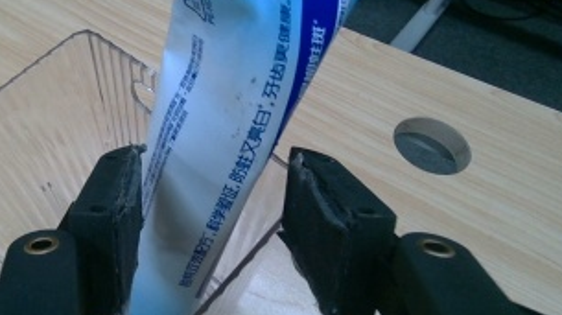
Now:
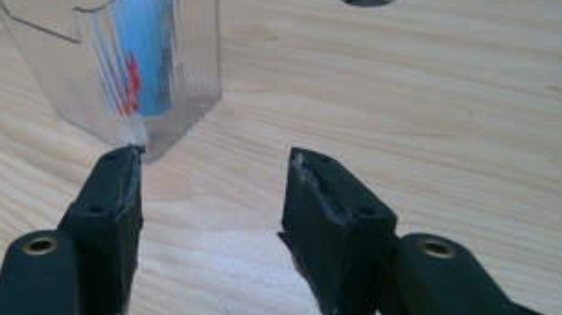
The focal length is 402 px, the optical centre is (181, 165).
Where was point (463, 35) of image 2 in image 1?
[547, 259]
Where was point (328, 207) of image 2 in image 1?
on the gripper
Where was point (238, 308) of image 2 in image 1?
out of view
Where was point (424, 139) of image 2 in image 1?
out of view
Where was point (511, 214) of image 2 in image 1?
out of view
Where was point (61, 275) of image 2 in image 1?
on the gripper
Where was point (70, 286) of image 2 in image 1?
on the gripper
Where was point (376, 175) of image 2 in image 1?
out of view
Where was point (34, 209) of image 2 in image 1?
out of view
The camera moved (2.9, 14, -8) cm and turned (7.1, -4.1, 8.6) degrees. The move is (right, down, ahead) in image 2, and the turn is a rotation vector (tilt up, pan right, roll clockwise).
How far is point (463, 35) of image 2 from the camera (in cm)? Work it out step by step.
In image 1: (547, 259)
Lens distortion: small
Without the rotation = (547, 259) rotated by (-7.1, 4.1, -8.6) degrees = (631, 257)
Disparity in y = 257 - 35 = 222 px
Pixels from centre = 257 - 165 = 92 px
Depth = (focal length × move down - pixels from centre × move ahead) / disparity = (402 × 14 - 92 × (-8)) / 222 = (5628 - (-736)) / 222 = 6364 / 222 = 28.7 cm
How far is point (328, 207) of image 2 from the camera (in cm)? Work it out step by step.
In image 1: it moves with the camera, so can't triangulate
Estimated depth ≈ 8.1 cm
